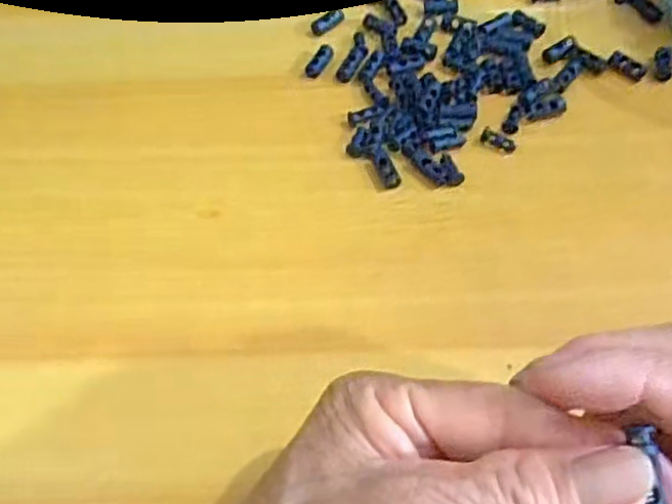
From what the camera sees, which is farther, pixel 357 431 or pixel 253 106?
pixel 253 106

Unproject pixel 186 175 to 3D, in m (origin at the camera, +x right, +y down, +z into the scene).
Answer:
(-0.068, -0.035, 0.316)

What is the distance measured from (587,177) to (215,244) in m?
0.17

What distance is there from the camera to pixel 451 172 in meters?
0.31

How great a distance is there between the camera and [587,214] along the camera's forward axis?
11.70 inches

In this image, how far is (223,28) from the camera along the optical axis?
0.38 meters

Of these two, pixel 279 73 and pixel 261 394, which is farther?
pixel 279 73

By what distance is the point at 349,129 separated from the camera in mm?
325

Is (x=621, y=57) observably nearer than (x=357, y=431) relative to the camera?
No

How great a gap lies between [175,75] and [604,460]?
0.28 metres

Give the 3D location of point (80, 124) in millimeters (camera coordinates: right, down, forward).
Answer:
(-124, -62, 334)

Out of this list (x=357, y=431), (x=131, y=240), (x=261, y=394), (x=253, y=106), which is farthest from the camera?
(x=253, y=106)

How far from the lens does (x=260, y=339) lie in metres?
0.27

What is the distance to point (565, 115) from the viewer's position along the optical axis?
32.8cm

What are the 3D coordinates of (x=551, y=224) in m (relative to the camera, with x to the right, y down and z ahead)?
(0.091, -0.011, 0.293)

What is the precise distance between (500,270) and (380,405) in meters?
0.11

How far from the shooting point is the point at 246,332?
10.78 inches

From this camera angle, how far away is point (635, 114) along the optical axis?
330mm

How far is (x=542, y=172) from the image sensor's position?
1.017 ft

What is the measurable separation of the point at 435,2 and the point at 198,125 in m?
0.14

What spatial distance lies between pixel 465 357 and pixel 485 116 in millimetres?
125

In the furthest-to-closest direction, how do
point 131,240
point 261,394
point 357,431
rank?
point 131,240 > point 261,394 > point 357,431

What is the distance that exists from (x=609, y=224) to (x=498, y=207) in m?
0.05
